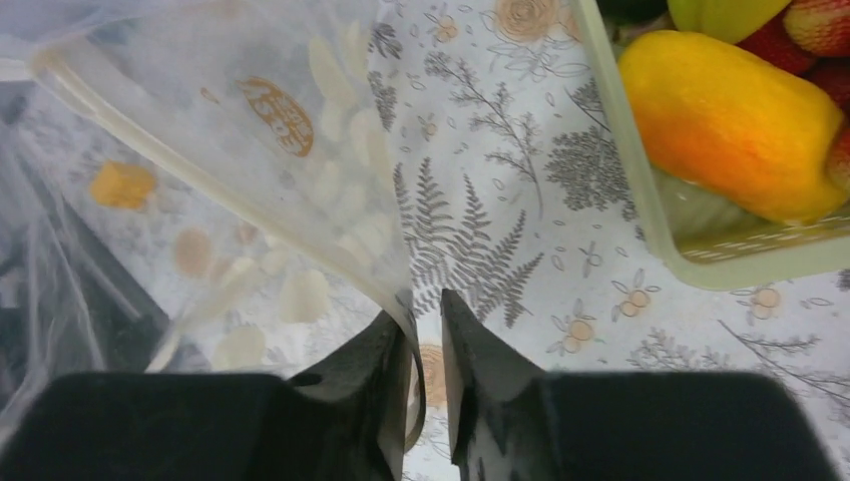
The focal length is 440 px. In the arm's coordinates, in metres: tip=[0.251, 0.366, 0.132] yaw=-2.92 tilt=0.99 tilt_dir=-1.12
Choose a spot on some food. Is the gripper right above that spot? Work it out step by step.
Food: pixel (739, 124)
Going straight down, the gripper lands at: (495, 289)
Error right in the picture ≈ 0.114 m
Error up in the picture ≈ 0.071 m
Picture right, in the arm's axes = (cos(yaw), sin(yaw)) = (cos(-2.92), sin(-2.92)) = (-0.976, -0.220)
Picture up, in the arm's axes = (-sin(yaw), cos(yaw)) = (0.220, -0.976)
Move = error right × picture right + error up × picture up = 0.114 × (-0.976, -0.220) + 0.071 × (0.220, -0.976) = (-0.096, -0.094) m
Goal = tip + move = (0.251, 0.366) + (-0.096, -0.094) = (0.155, 0.272) m
Length of the move = √((-0.096)² + (-0.094)²) = 0.134 m
Lined up (within 0.02 m)? 0.134 ≥ 0.02, so no
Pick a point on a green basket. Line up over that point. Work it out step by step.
Green basket: pixel (771, 250)
Going straight down, the gripper lands at: (495, 289)
Error right in the picture ≈ 0.118 m
Error up in the picture ≈ 0.017 m
Picture right, in the arm's axes = (cos(yaw), sin(yaw)) = (cos(-2.92), sin(-2.92)) = (-0.976, -0.220)
Picture up, in the arm's axes = (-sin(yaw), cos(yaw)) = (0.220, -0.976)
Move = error right × picture right + error up × picture up = 0.118 × (-0.976, -0.220) + 0.017 × (0.220, -0.976) = (-0.111, -0.043) m
Goal = tip + move = (0.251, 0.366) + (-0.111, -0.043) = (0.140, 0.323) m
Length of the move = √((-0.111)² + (-0.043)²) = 0.119 m
Lined up before moving (within 0.02 m)? 0.119 ≥ 0.02, so no
